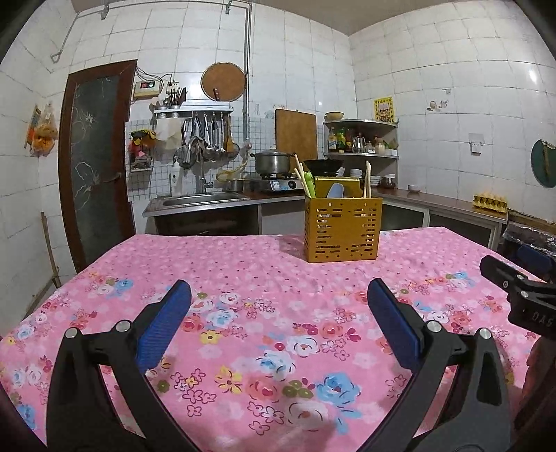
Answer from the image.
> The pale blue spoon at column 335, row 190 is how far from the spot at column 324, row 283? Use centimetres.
Roughly 20.5 centimetres.
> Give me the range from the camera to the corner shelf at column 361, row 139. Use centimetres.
I'd estimate 178.1 centimetres.
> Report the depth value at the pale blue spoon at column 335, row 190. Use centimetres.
44.6 centimetres.
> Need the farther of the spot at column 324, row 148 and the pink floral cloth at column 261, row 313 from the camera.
That would be the spot at column 324, row 148.
